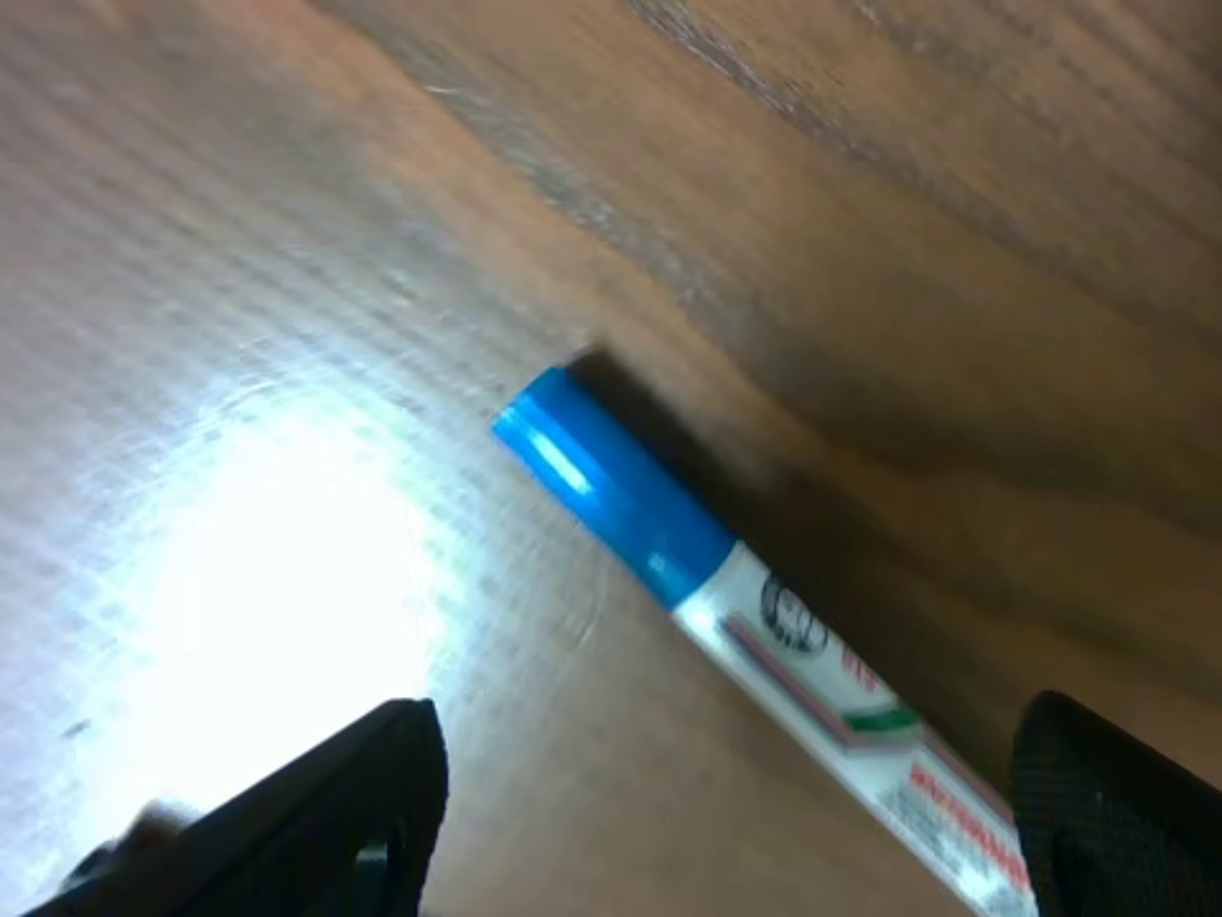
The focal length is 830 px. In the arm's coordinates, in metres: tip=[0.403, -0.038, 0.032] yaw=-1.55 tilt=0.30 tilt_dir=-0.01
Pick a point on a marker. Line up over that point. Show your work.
Marker: at (770, 645)
Where the gripper would land: (718, 665)
Error right in the picture ~ 0.007 m
Error up in the picture ~ 0.004 m
Picture right, in the arm's axes = (cos(yaw), sin(yaw)) = (cos(-1.55), sin(-1.55)) = (0.021, -1.000)
Picture up, in the arm's axes = (-sin(yaw), cos(yaw)) = (1.000, 0.021)
Move = error right * picture right + error up * picture up = 0.007 * (0.021, -1.000) + 0.004 * (1.000, 0.021) = (0.004, -0.007) m
New position = tip + move = (0.403, -0.038) + (0.004, -0.007) = (0.407, -0.045) m
Length of the move = sqrt(0.004**2 + (-0.007)**2) = 0.008 m
Lined up already (within 0.02 m)? 0.008 < 0.02, so yes
